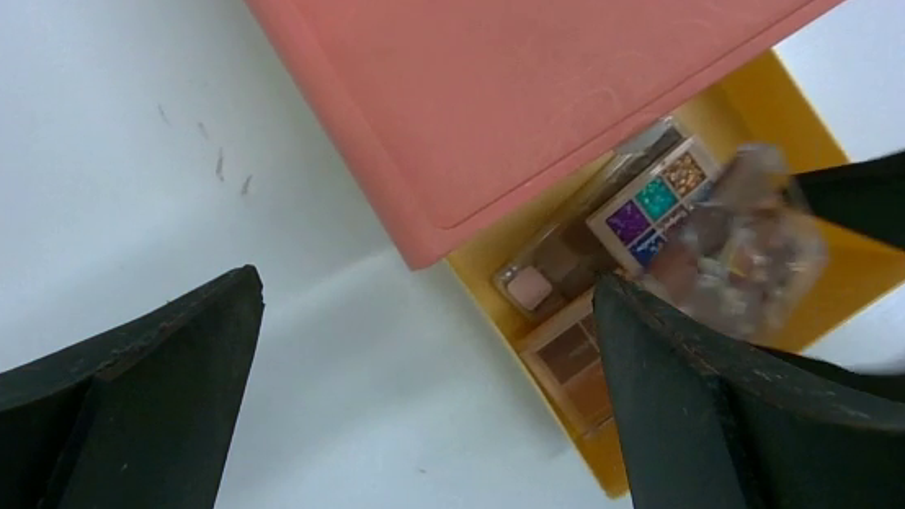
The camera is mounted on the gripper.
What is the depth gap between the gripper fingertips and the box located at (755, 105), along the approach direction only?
17.6 centimetres

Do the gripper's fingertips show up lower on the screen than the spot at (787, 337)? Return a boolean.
false

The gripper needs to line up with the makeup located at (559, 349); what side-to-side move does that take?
right by 6.3 centimetres

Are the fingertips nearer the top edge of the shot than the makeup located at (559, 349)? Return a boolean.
true

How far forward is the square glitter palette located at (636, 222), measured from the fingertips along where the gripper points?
12.5 centimetres

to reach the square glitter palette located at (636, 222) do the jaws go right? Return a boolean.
true

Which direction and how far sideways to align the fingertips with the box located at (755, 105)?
right by 16.9 centimetres

